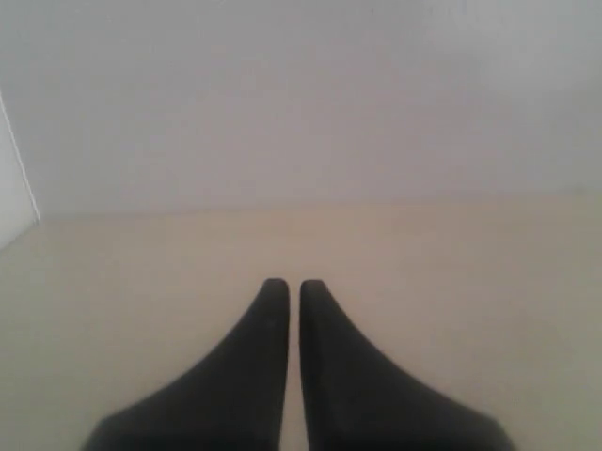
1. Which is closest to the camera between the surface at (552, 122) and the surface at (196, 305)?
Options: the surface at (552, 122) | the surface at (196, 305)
the surface at (196, 305)
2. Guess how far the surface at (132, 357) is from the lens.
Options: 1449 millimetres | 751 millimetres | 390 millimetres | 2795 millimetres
390 millimetres
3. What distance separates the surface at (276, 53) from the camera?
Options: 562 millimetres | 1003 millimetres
562 millimetres
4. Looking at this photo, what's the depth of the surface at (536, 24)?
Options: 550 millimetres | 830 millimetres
550 millimetres
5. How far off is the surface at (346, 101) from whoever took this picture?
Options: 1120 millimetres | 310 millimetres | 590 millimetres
590 millimetres
